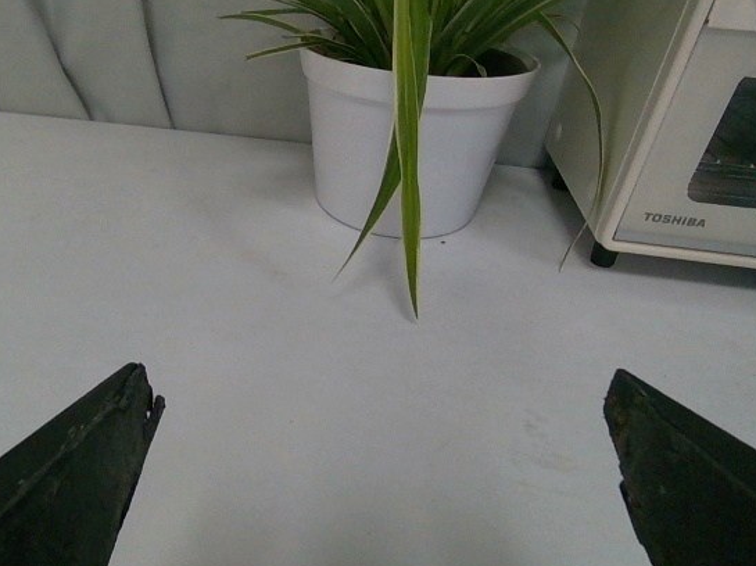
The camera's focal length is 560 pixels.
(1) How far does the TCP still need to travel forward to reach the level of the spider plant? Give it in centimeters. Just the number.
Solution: 27.1
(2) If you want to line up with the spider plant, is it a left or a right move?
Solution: right
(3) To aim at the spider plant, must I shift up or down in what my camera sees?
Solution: up
